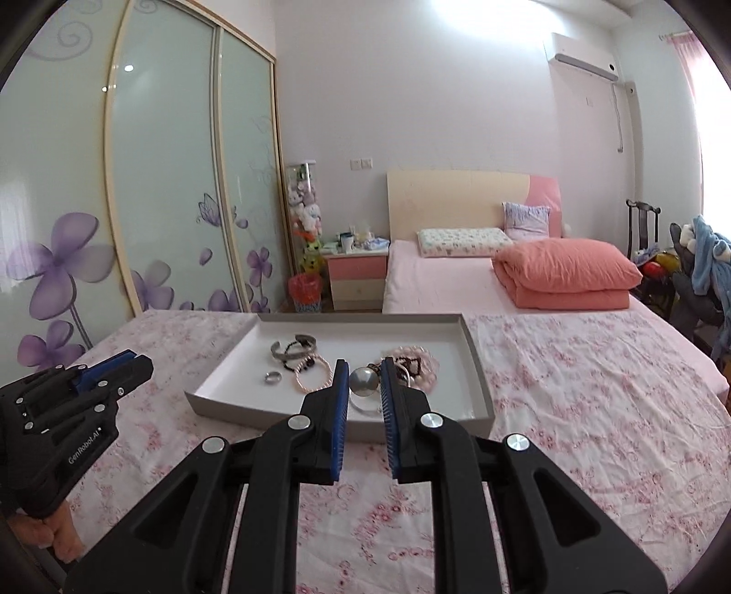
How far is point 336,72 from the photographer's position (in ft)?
5.852

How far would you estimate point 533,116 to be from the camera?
169.0 cm

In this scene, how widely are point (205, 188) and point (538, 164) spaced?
8.037 ft

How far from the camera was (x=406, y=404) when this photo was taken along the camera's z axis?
86 mm

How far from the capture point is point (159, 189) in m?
0.956

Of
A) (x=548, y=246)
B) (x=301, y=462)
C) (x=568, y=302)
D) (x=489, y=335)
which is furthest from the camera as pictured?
(x=548, y=246)

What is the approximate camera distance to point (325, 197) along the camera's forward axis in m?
2.210

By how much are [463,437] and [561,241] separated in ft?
4.696

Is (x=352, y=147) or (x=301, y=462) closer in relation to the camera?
(x=301, y=462)

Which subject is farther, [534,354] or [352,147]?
[352,147]

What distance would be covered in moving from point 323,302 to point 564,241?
1772mm

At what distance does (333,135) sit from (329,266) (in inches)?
42.65

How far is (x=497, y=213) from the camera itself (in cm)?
198.8

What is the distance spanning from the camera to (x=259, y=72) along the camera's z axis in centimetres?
158.7

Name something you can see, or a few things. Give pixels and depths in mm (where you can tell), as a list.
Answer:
- shallow grey tray (474, 363): 303 mm
- silver ring (273, 377)

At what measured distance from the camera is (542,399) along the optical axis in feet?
0.835

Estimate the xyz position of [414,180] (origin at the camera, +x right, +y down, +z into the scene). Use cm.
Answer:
(37.6, -89.7, 202.3)

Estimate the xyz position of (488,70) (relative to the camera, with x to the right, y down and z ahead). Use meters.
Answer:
(1.020, -1.874, 1.595)
